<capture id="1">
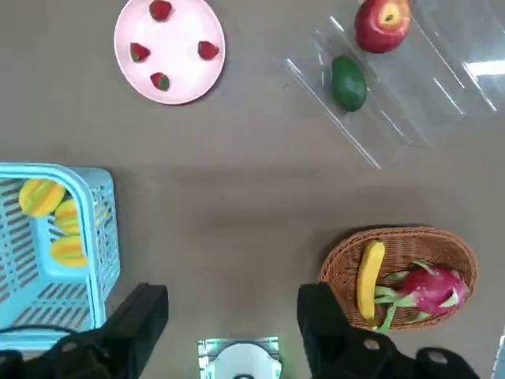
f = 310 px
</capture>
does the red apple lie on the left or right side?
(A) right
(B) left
A

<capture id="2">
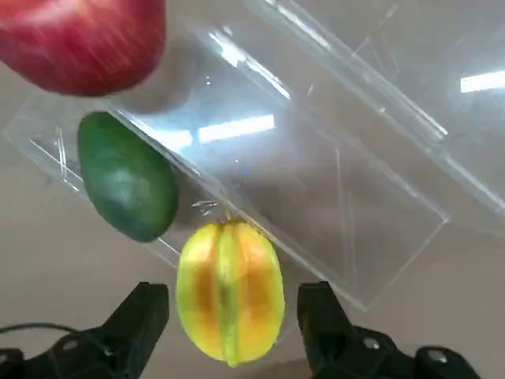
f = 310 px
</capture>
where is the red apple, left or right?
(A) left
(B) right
A

